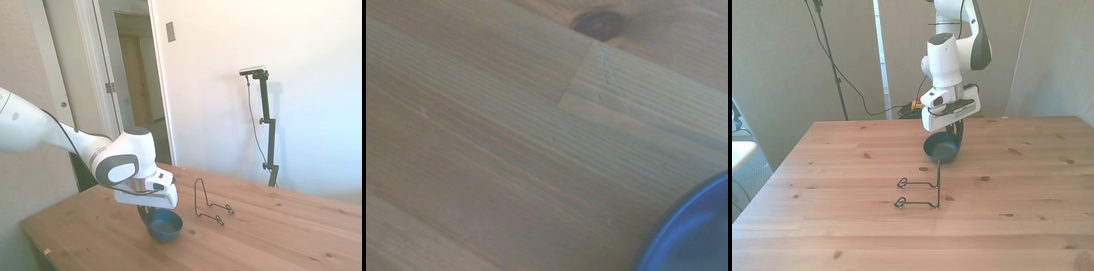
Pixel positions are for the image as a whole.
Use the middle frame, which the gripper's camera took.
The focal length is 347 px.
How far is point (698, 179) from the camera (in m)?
0.180
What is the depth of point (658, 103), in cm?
19.1
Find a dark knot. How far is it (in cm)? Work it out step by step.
Location: (598, 24)
Edges: (577, 16), (621, 31)
Apparent size = sqrt((621 - 577)**2 + (31 - 16)**2) = 46 px
Actual size ~ 2.7 cm
Depth = focal length * actual size / apparent size = 347 * 2.7 / 46 = 20.4 cm
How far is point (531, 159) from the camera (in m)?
0.192
